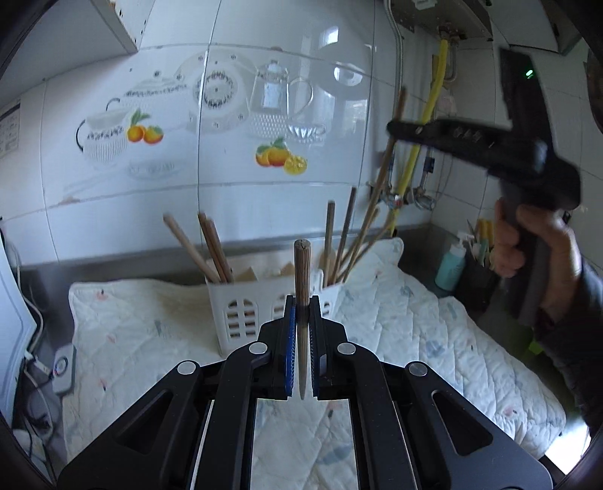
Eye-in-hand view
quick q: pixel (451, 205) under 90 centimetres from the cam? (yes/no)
Yes
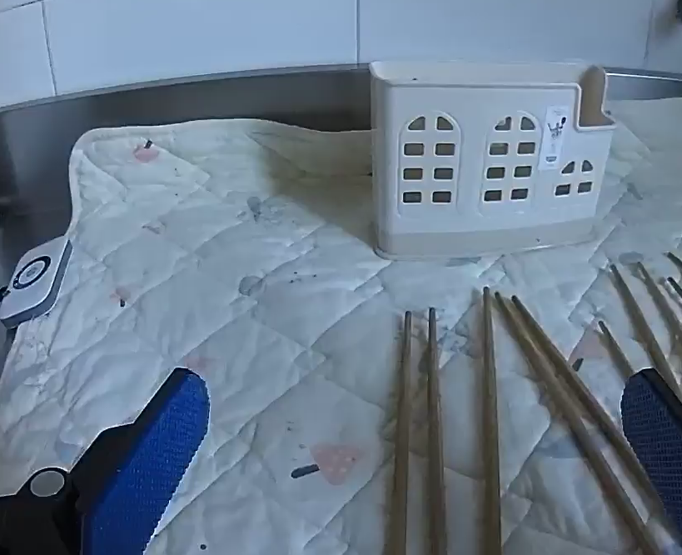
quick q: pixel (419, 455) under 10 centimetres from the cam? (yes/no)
No
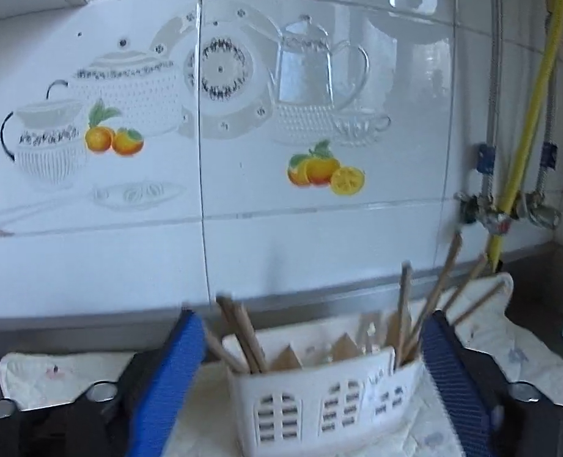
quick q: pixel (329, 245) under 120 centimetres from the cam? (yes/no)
Yes
